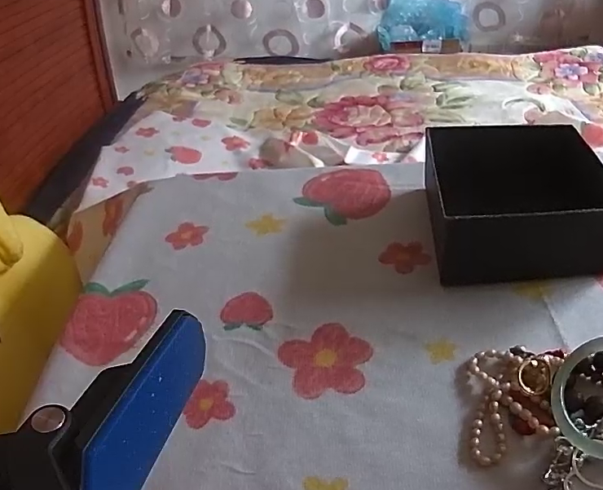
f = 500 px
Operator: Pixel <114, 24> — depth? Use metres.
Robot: 2.076 m
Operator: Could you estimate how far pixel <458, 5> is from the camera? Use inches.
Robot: 73.4 in
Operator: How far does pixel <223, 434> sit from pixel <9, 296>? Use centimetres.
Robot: 40.5 cm
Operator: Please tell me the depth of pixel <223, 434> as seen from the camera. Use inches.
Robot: 10.2 in
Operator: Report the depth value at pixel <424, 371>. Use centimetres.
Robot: 27.4 cm
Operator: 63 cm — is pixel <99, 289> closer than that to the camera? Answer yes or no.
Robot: yes
